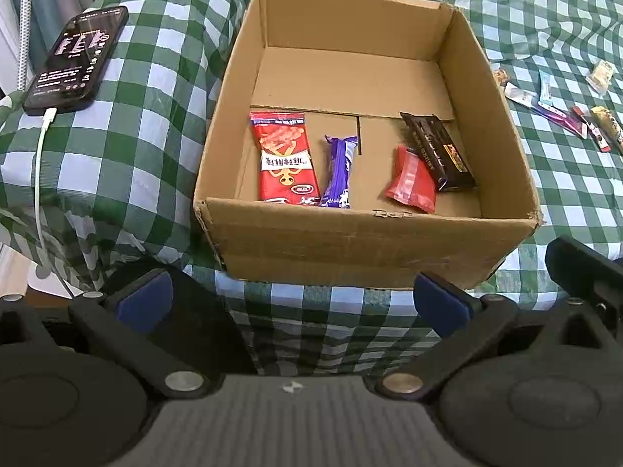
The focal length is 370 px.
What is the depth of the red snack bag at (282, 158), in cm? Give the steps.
Real span: about 5.5 cm
Opposite edges: (260, 161), (310, 155)
Span in pixels = sqrt((310 - 260)^2 + (161 - 155)^2) = 50 px
Depth = focal length * real span / span in pixels = 370 * 5.5 / 50 = 40.7 cm
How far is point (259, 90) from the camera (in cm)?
47.4
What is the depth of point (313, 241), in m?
0.293
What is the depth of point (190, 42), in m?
0.382
